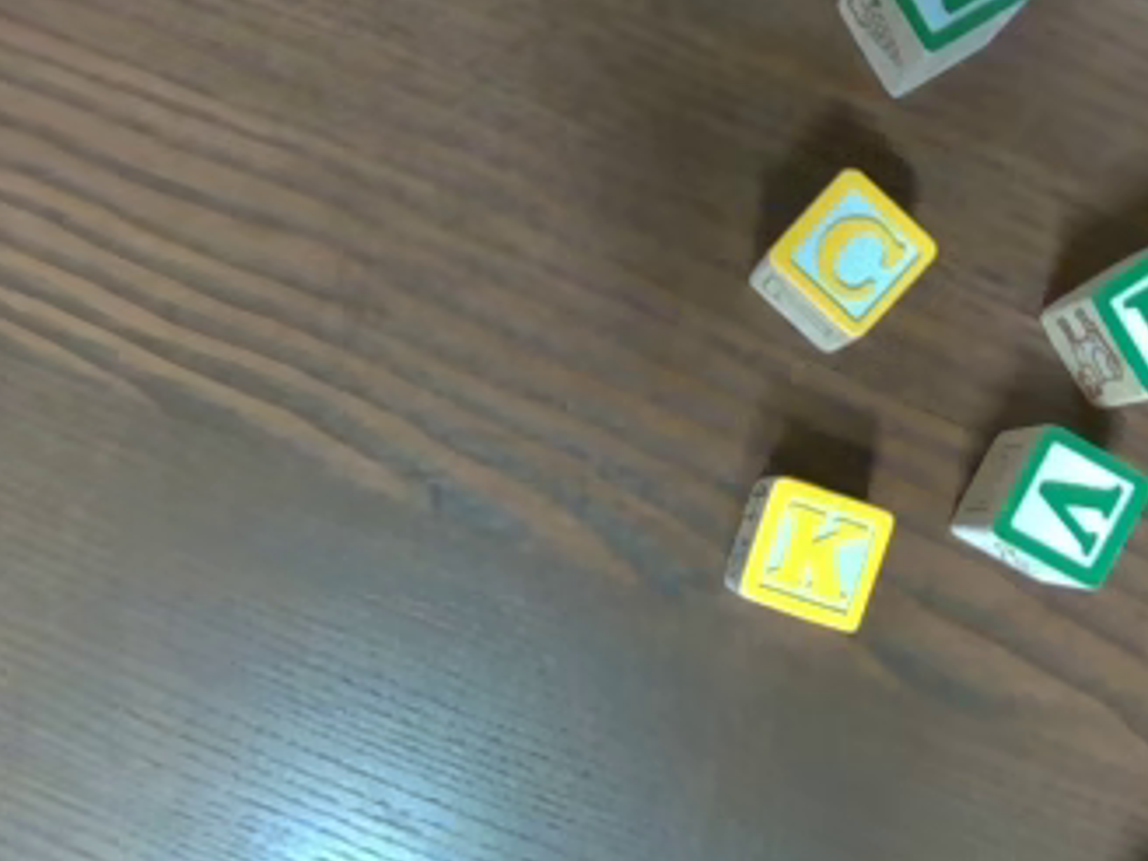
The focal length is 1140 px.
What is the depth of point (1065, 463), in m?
0.268
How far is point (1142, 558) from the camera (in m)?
0.299
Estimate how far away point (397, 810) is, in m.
0.302
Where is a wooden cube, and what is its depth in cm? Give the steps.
Position in the image: (1051, 502)
Edges: (1019, 568), (1087, 441)
Size in pixels = √((1087 - 1019)² + (568 - 441)²) = 144 px
True size ≈ 3.4 cm
Distance = focal length · true size / size in pixels = 1140 · 3.4 / 144 = 26.9 cm
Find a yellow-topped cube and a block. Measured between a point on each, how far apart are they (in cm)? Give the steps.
Yellow-topped cube: pixel (852, 257), depth ≈ 26.7 cm
Block: pixel (813, 533), depth ≈ 26.9 cm
Difference across the image ≈ 6.5 cm
Depth difference = 26.9 - 26.7 = 0.2 cm
Straight-line distance = √(difference across the image² + depth difference²) = √(6.5² + 0.2²) = 6.5 cm
